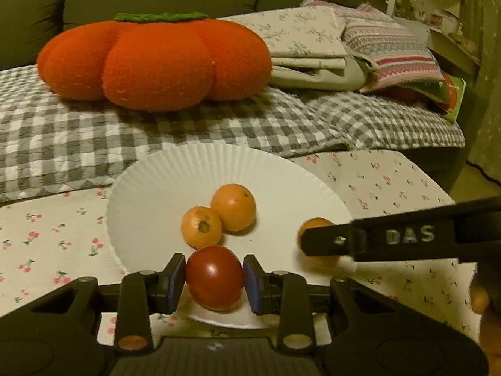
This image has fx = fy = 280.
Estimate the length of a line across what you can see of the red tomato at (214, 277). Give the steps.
Actual span: about 3.5 cm
Opposite edges: (214, 245), (214, 310)
Apparent span = 310 - 245 = 65 px
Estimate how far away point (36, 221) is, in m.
0.243
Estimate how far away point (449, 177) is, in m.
0.684
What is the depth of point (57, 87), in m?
0.284
